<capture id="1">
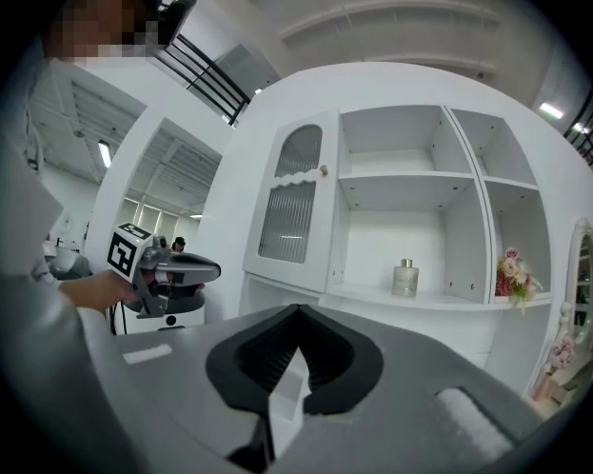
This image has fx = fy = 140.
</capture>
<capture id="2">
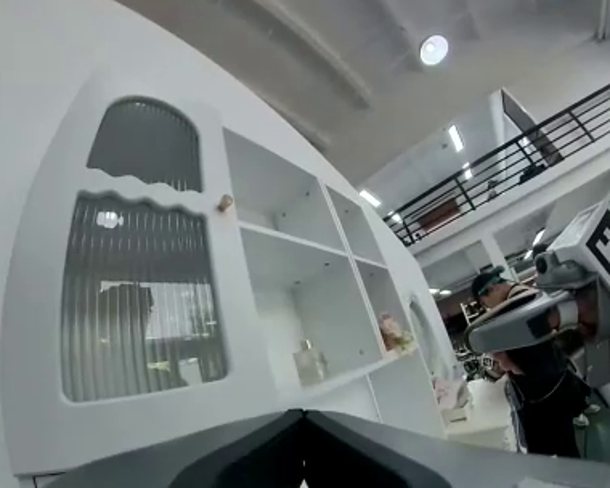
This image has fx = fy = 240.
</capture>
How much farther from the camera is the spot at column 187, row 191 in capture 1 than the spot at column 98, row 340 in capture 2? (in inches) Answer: 102.4 inches.
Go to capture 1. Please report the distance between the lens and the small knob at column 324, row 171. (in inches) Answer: 14.9 inches.
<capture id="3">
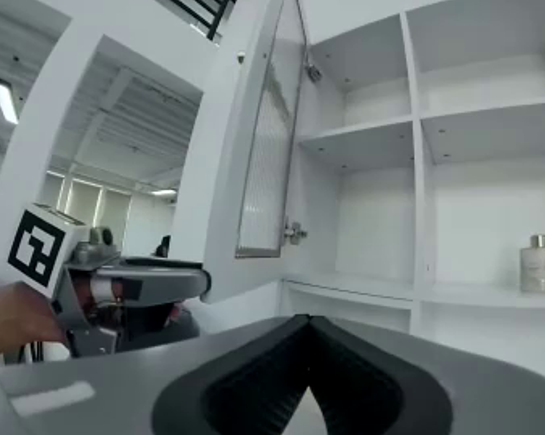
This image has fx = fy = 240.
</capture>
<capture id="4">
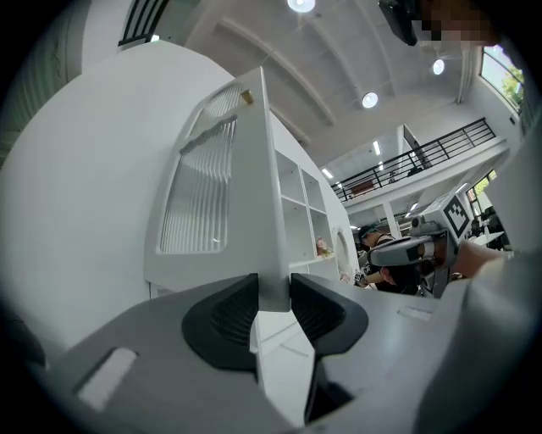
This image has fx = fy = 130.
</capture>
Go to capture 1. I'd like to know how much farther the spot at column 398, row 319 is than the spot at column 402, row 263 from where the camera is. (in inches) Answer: 2.9 inches.
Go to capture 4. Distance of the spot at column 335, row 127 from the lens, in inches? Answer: 154.0 inches.
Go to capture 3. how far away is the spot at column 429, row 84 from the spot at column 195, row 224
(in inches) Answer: 45.1 inches.
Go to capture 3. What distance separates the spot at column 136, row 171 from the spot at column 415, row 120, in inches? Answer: 192.9 inches.
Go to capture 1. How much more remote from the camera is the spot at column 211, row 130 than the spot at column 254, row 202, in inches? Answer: 15.1 inches.
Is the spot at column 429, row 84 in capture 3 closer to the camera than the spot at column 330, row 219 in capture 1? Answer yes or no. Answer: No.
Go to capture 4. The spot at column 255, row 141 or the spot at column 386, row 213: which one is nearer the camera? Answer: The spot at column 255, row 141.
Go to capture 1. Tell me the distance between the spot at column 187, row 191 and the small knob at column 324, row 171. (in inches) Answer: 142.5 inches.
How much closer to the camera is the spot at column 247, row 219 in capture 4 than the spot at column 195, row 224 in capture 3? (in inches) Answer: 43.3 inches.
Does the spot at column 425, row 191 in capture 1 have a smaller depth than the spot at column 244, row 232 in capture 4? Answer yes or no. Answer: No.
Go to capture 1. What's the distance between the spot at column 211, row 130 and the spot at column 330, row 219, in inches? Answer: 69.5 inches.
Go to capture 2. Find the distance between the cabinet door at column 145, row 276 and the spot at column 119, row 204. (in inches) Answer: 4.3 inches.
